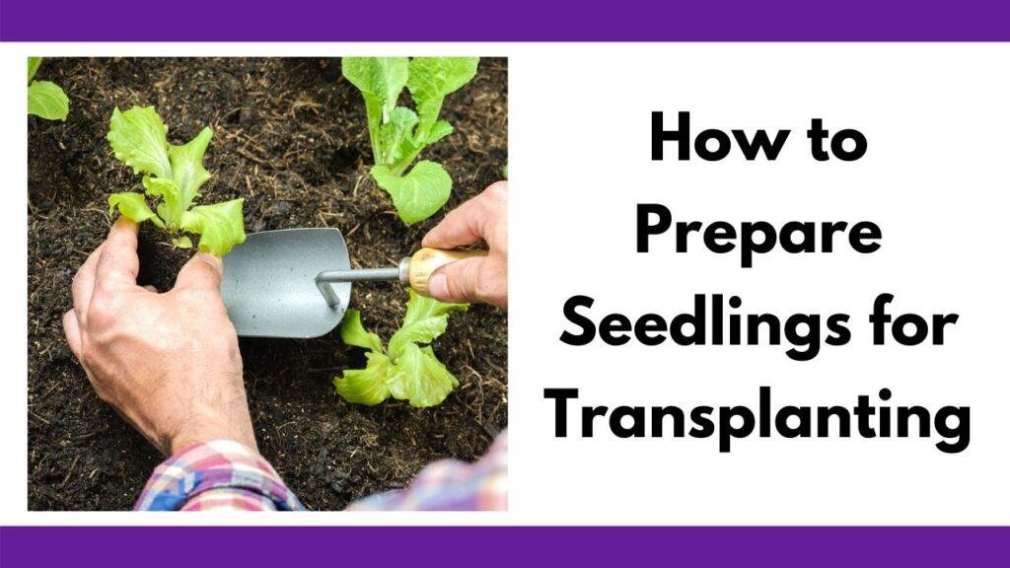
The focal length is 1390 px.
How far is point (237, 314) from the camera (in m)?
0.97
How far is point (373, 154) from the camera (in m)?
1.07
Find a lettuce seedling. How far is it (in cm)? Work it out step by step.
Pixel: (409, 124)
Endpoints: (405, 57), (413, 221)
Size in the image = sqrt((413 - 405)**2 + (221 - 57)**2) = 164 px
Physical size ~ 12.1 cm
Depth = focal length * physical size / size in the image = 1390 * 12.1 / 164 = 102.6 cm
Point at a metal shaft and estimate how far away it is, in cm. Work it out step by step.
Pixel: (360, 277)
Endpoints: (318, 286), (409, 268)
Size in the image = sqrt((409 - 318)**2 + (286 - 268)**2) = 93 px
Physical size ~ 6.5 cm
Depth = focal length * physical size / size in the image = 1390 * 6.5 / 93 = 97.2 cm
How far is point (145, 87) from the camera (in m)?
1.03
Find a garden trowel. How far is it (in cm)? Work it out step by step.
Pixel: (308, 281)
Endpoints: (221, 293), (486, 252)
Size in the image = sqrt((486 - 221)**2 + (293 - 252)**2) = 268 px
Physical size ~ 19.0 cm
Depth = focal length * physical size / size in the image = 1390 * 19.0 / 268 = 98.5 cm
